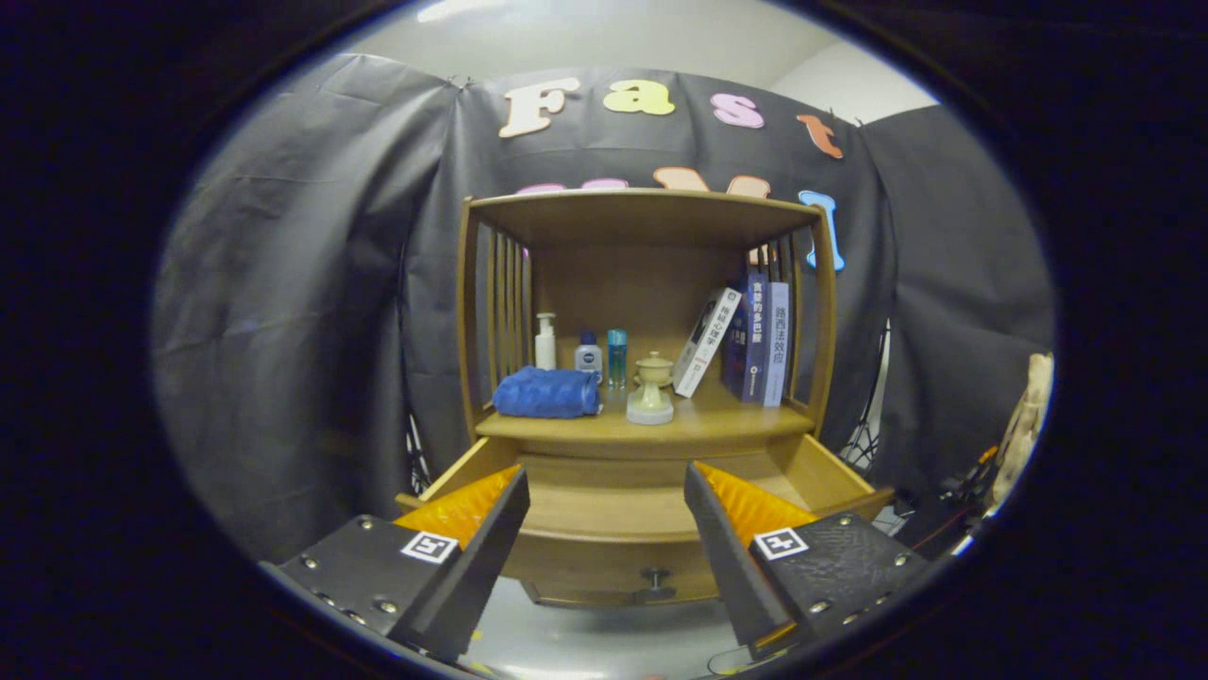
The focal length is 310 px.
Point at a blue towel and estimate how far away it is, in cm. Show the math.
Pixel: (539, 393)
Edge pixels: (497, 390), (599, 395)
Apparent size = sqrt((599 - 497)**2 + (395 - 390)**2) = 102 px
Real size ~ 16.4 cm
Depth = focal length * real size / apparent size = 310 * 16.4 / 102 = 49.8 cm
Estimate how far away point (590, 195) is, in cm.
38.1
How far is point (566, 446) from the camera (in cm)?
55.6
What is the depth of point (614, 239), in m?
0.642
